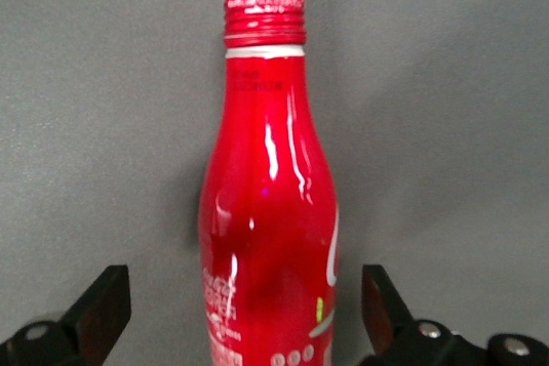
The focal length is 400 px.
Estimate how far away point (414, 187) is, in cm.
17.9
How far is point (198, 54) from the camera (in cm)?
16.2
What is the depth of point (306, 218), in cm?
13.1
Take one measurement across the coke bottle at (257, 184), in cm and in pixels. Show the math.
Actual size ≈ 4.7 cm
Endpoints: (203, 184), (332, 184)
Size in the image = 332 - 203 = 129 px
